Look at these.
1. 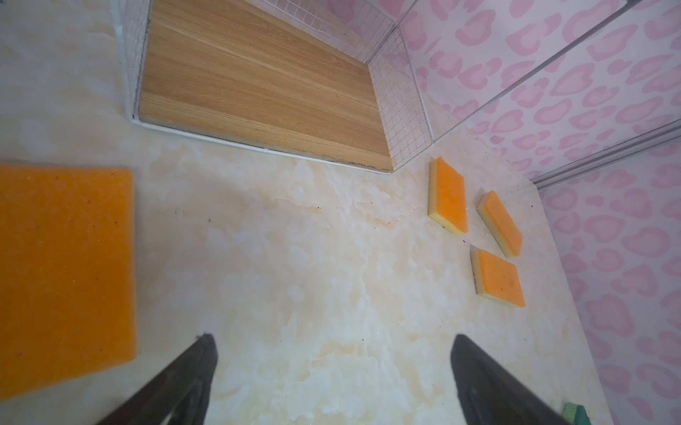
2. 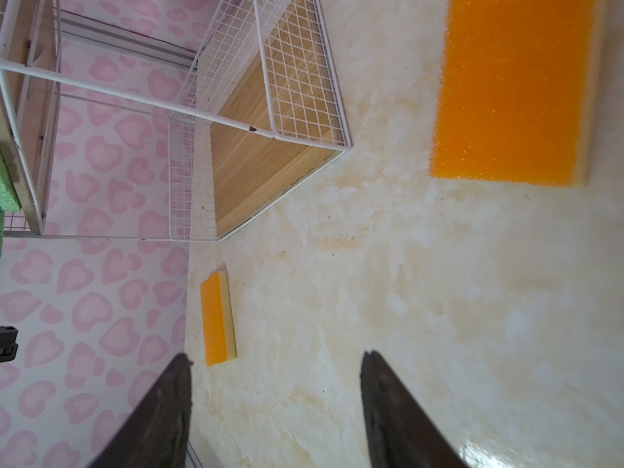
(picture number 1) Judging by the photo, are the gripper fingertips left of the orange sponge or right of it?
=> Right.
